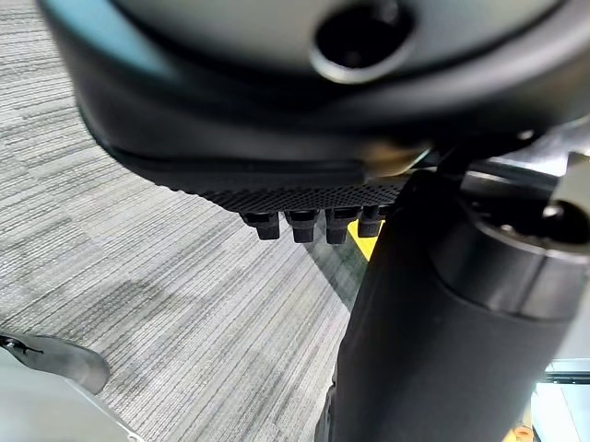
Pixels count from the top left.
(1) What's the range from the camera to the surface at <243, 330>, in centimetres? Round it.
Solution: about 55 cm
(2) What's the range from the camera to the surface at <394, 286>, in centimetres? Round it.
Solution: about 7 cm
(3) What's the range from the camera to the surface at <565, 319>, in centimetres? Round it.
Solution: about 5 cm
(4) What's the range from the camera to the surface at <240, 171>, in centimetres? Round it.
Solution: about 6 cm
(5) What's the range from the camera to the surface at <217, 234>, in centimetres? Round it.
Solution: about 56 cm
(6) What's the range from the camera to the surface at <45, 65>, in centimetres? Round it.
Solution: about 43 cm
